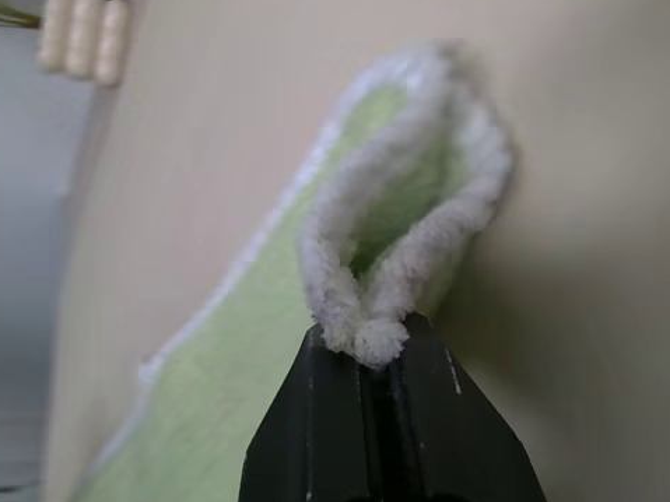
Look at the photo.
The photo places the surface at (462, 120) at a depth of 10.4cm.
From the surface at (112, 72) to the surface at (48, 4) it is 8.3cm.
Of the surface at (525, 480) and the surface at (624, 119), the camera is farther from the surface at (624, 119).
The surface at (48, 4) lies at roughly 53.9cm from the camera.
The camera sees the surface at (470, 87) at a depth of 10.5cm.
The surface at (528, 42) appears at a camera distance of 10.2cm.
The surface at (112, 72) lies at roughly 56.6cm from the camera.
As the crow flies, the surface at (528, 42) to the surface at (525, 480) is 7.7cm.
